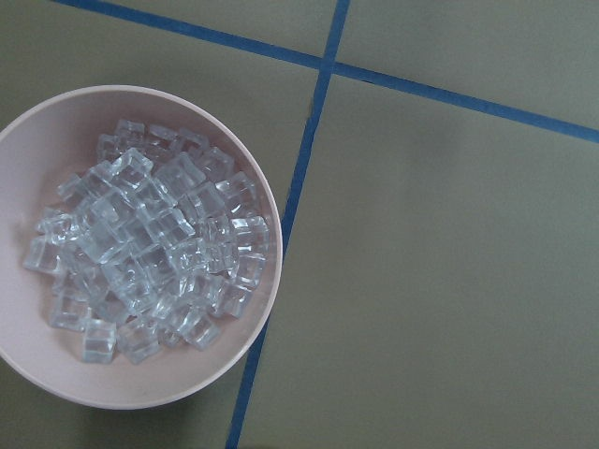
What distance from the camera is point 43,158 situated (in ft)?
0.987

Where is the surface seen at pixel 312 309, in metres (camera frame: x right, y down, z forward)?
(0.010, 0.074, 0.370)

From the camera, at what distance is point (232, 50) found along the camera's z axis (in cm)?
35.7

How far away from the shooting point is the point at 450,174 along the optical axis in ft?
1.205

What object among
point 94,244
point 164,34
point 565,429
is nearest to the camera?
point 94,244

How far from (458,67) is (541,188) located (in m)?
0.125

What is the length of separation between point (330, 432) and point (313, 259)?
0.152 meters

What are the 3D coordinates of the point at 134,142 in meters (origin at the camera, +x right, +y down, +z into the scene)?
(-0.120, -0.058, 0.313)

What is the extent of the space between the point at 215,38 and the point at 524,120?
268 mm

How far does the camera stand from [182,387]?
0.281 m

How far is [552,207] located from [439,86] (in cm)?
14.2

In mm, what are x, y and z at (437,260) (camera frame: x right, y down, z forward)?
(117, 32, 371)

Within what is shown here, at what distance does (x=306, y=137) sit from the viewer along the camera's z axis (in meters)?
0.362

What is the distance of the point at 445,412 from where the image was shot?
14.89 inches

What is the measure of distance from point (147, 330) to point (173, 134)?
14.6cm

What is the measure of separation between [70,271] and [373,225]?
23.9 cm

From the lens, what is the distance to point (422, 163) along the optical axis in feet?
1.201

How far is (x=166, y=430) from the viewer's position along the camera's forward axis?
0.372 metres

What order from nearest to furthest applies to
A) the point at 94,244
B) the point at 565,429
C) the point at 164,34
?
the point at 94,244 < the point at 164,34 < the point at 565,429

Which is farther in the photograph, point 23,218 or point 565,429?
point 565,429

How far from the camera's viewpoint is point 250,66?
35.8 cm

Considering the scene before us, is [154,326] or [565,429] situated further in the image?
[565,429]

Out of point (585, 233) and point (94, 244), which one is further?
point (585, 233)
